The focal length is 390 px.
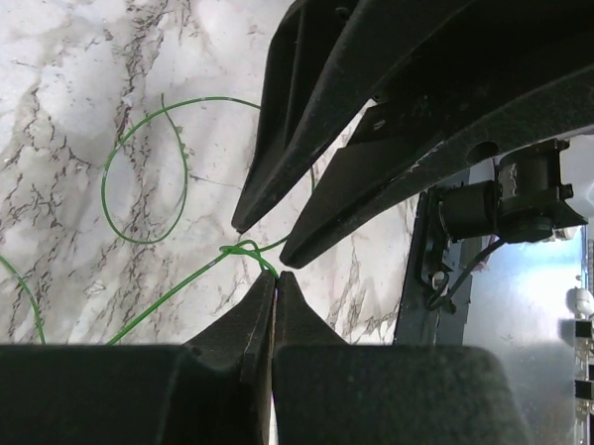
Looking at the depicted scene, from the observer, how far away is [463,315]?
476mm

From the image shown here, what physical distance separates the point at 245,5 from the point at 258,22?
0.017m

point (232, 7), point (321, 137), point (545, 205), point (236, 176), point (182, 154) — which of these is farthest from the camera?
point (545, 205)

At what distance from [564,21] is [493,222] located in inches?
13.89

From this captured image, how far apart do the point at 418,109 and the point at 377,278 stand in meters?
0.274

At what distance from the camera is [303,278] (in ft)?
1.074

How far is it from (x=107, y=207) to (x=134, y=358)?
230mm

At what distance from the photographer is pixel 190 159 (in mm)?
279

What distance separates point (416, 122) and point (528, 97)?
0.121ft

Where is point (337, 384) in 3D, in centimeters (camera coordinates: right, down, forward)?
(0.3, 1.3, 3.1)

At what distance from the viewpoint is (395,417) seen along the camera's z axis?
0.029 metres

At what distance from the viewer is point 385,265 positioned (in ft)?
1.312

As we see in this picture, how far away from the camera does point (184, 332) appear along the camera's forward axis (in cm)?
25.5

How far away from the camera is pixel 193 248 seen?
269 millimetres

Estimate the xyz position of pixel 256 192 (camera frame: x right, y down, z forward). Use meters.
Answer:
(-0.014, -0.010, 0.136)

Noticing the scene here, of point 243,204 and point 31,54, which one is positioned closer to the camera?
point 243,204

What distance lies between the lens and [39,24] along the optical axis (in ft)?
0.753

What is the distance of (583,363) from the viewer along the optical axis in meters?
0.715

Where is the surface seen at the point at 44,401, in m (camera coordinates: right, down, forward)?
(-0.020, 0.014, 0.030)

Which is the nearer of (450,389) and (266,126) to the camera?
(450,389)

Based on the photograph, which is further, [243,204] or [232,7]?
[232,7]

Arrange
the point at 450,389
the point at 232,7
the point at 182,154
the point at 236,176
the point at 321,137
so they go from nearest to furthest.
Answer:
the point at 450,389, the point at 321,137, the point at 182,154, the point at 236,176, the point at 232,7

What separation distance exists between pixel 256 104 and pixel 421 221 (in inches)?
9.51
